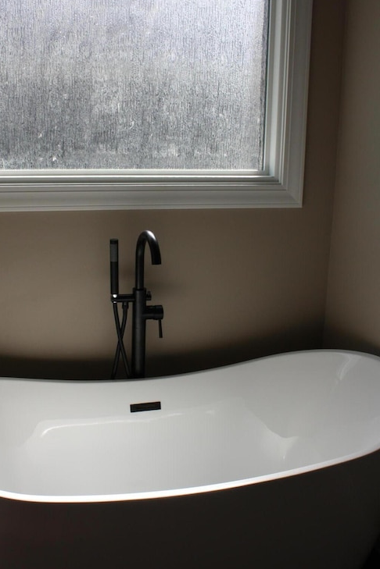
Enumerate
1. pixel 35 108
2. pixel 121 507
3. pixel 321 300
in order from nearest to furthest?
pixel 121 507, pixel 35 108, pixel 321 300

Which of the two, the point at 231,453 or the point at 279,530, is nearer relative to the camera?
the point at 279,530

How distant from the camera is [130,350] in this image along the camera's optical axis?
217 centimetres

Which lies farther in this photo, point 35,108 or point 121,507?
point 35,108

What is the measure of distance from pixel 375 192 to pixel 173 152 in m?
0.74

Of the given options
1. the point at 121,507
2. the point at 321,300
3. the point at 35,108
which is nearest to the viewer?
the point at 121,507

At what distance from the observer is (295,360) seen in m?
2.13

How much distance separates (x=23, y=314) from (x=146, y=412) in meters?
0.55

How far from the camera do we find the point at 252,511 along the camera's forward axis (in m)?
1.35

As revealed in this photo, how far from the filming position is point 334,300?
2.33 metres

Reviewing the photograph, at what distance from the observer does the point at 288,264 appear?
2.30 m

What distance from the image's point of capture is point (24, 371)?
6.81ft

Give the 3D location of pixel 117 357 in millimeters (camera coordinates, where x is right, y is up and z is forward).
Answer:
(-256, -256, 2067)

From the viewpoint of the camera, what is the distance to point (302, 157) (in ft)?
7.27

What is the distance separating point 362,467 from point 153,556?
547mm

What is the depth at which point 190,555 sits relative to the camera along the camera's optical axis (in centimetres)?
134

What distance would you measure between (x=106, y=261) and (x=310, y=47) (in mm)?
1085

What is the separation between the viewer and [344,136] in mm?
2216

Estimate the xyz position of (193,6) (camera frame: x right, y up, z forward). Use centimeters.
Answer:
(1, 101, 210)

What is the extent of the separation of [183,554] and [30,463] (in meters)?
0.75

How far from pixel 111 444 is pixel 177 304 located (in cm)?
56

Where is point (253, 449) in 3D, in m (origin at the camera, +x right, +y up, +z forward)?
(0.22, -0.58, 2.09)
